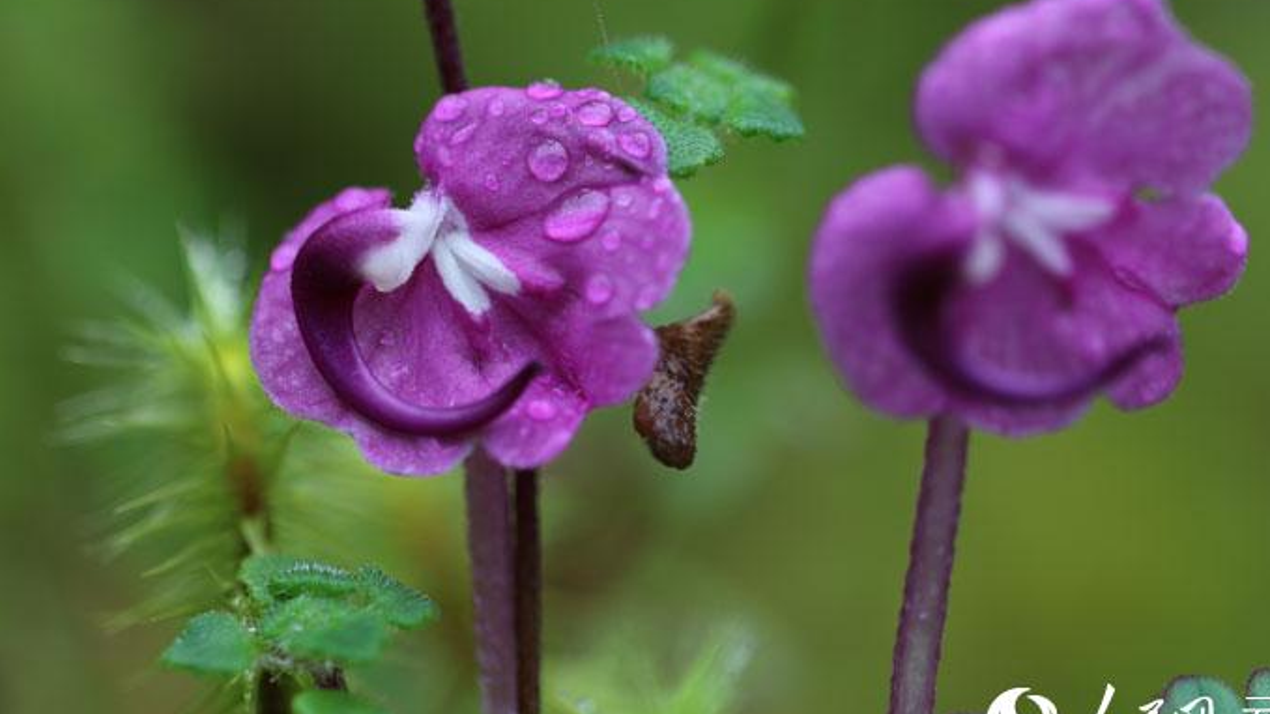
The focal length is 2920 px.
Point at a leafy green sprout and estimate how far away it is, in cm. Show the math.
Pixel: (700, 99)
Opposite edges: (590, 57), (803, 135)
Size in pixels = √((803 - 590)² + (135 - 57)²) = 227 px
Physical size ≈ 1.1 cm
Distance = focal length · physical size / size in pixels = 2920 · 1.1 / 227 = 14.1 cm
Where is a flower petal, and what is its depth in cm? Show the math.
Pixel: (1087, 90)
Opposite edges: (923, 79), (1248, 101)
Size in pixels = √((1248 - 923)² + (101 - 79)²) = 326 px
Physical size ≈ 1.5 cm
Distance = focal length · physical size / size in pixels = 2920 · 1.5 / 326 = 13.4 cm
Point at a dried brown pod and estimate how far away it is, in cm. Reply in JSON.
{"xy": [681, 382], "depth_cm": 14.2}
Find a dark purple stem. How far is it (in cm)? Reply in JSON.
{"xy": [926, 602], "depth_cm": 14.3}
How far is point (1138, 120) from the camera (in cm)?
13.2
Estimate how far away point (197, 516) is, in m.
0.171
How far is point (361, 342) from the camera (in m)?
0.142
